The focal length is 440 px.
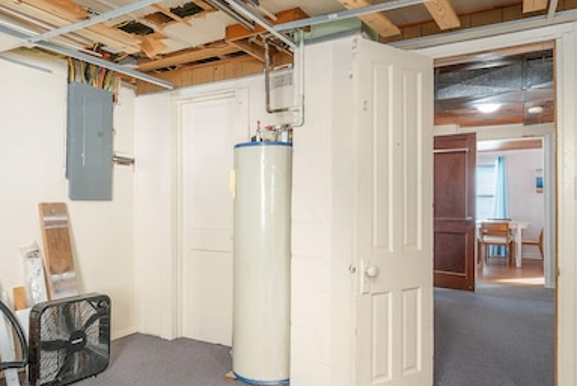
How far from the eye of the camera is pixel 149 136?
4033 mm

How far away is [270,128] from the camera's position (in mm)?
3282

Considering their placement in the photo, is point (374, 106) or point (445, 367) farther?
point (445, 367)

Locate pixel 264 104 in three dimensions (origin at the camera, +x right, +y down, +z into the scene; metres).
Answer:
(-0.22, -0.72, 3.60)

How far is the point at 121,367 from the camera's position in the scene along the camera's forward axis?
10.4 ft

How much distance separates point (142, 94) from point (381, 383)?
319 centimetres

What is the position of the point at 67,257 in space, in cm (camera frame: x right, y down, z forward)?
(-177, 51, 328)

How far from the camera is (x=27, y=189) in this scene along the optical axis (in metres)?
3.06

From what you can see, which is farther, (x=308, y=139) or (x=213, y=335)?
(x=213, y=335)

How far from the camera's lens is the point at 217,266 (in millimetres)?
3882

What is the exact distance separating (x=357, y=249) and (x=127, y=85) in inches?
108

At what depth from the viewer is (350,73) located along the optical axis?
9.18 feet

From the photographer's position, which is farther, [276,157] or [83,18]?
[276,157]

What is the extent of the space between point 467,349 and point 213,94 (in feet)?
10.4

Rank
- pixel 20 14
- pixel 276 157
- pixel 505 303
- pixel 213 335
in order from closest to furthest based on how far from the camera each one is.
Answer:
pixel 20 14 < pixel 276 157 < pixel 213 335 < pixel 505 303

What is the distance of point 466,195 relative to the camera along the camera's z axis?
663 cm

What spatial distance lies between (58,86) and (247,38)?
5.13 ft

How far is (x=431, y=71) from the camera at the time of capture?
3.00 m

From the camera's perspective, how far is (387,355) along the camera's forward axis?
2677 mm

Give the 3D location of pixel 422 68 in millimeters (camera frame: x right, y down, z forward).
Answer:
(833, -790, 2915)

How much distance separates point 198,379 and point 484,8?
3.12 m

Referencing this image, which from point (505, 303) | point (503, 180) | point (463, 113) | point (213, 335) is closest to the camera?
point (213, 335)

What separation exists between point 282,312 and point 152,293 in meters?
1.55
